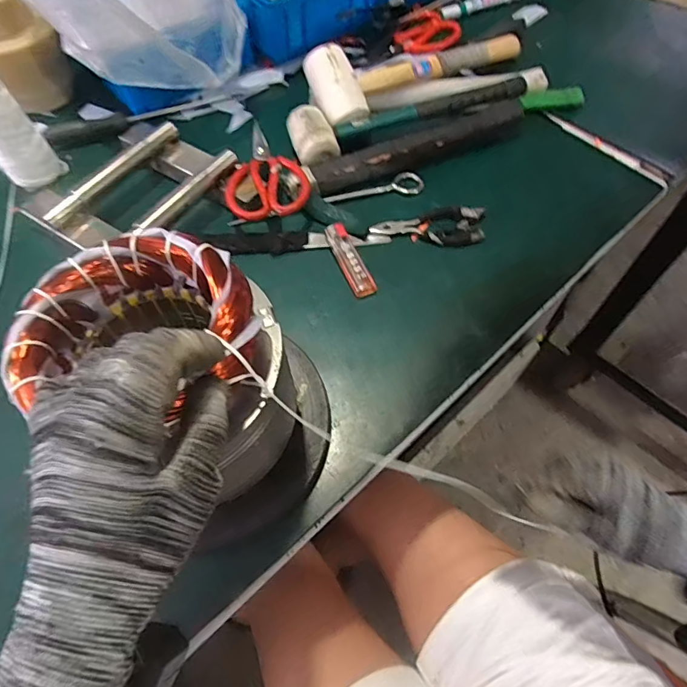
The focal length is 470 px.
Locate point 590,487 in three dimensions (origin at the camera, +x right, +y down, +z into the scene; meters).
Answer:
(0.184, 0.107, 0.348)

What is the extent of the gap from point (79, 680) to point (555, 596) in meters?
0.454

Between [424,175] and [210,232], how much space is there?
247mm

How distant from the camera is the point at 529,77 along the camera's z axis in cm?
59.2

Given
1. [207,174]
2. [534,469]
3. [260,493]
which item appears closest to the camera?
[260,493]

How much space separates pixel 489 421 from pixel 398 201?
769 mm

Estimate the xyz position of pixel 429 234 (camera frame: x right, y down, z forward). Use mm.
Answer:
(91, -115, 494)

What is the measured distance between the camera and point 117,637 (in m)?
0.174

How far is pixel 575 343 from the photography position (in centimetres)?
107.7

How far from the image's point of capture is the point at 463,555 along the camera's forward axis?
0.506 m

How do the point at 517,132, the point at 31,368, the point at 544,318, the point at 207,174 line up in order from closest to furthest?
the point at 31,368 < the point at 207,174 < the point at 517,132 < the point at 544,318

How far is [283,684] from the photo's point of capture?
0.469 meters

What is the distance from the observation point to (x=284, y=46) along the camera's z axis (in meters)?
0.628

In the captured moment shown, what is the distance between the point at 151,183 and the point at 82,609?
1.601 ft

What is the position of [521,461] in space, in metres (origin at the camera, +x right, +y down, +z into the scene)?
(0.427, 0.284, 1.121)

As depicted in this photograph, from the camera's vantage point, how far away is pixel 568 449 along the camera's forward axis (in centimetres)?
111.0

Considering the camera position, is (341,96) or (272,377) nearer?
(272,377)

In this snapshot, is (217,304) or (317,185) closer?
(217,304)

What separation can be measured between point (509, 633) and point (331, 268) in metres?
0.389

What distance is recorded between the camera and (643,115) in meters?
0.685

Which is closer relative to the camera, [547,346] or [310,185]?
[310,185]

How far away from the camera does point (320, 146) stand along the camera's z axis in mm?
514

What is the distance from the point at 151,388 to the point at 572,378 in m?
1.149
